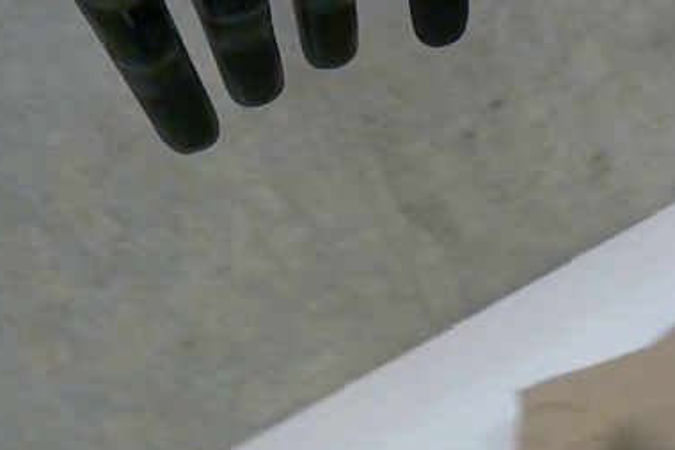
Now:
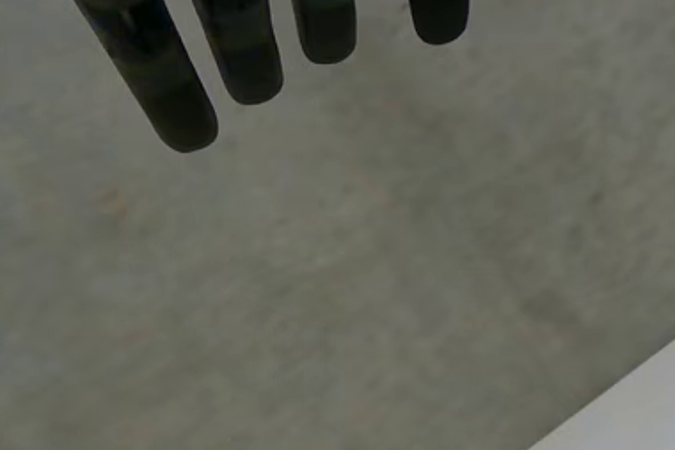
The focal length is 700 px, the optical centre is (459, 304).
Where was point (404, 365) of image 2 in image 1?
[261, 253]
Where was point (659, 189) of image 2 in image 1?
[564, 107]
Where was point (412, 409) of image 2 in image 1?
[265, 304]
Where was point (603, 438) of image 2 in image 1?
[465, 354]
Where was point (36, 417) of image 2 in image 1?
out of view
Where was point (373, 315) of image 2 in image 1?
[233, 193]
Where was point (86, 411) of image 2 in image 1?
out of view
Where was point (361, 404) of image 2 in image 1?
[207, 290]
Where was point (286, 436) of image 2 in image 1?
[114, 315]
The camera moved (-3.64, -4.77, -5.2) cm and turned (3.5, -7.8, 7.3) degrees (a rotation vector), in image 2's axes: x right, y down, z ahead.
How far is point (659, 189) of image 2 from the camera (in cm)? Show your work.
Same point in image 1: (564, 107)
Lens distortion: small
Without the rotation = (564, 107) rotated by (-3.5, 7.8, -7.3) degrees = (637, 130)
Parallax in y = 130 - 189 = -59 px
Pixels from centre = 130 - 304 = -174 px
Depth = (focal length * move down - pixels from centre * move ahead) / parallax = (700 * (-4.77) - (-174) * (-5.2)) / (-59) = (-3339 - 904.8) / (-59) = -4243.8 / (-59) = 71.9 cm
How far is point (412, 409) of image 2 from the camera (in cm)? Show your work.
Same point in image 1: (265, 304)
Lens distortion: small
Without the rotation = (265, 304) rotated by (-3.5, 7.8, -7.3) degrees = (368, 364)
Parallax in y = 364 - 409 = -45 px
Pixels from centre = 364 - 304 = 60 px
Depth = (focal length * move down - pixels from centre * move ahead) / parallax = (700 * (-4.77) - 60 * (-5.2)) / (-45) = (-3339 - (-312)) / (-45) = -3027 / (-45) = 67.3 cm
